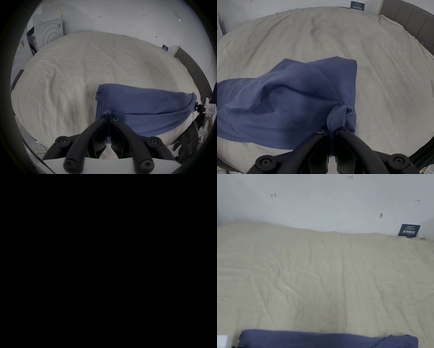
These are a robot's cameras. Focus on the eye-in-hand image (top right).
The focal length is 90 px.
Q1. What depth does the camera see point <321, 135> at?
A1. 0.078 metres

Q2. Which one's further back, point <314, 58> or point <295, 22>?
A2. point <295, 22>

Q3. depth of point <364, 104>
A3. 0.156 metres

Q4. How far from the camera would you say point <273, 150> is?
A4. 0.114 metres

